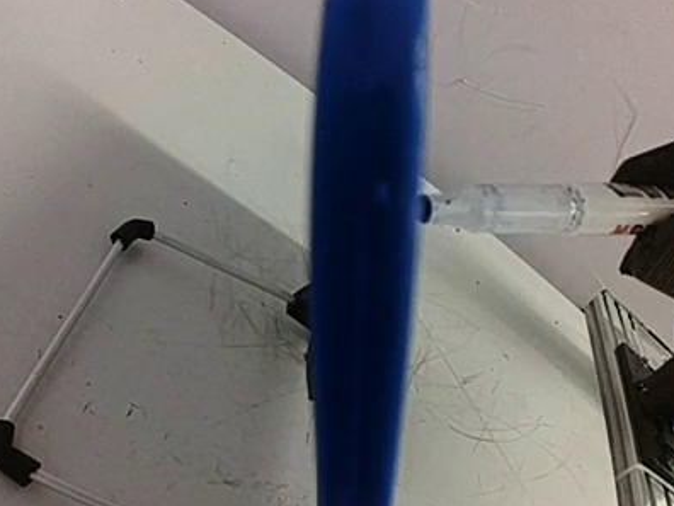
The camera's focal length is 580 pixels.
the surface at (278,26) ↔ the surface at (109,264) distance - 0.46 m
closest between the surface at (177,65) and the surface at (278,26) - the surface at (177,65)
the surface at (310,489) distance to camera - 0.25 m
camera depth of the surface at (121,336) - 0.25 m
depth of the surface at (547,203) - 0.09 m
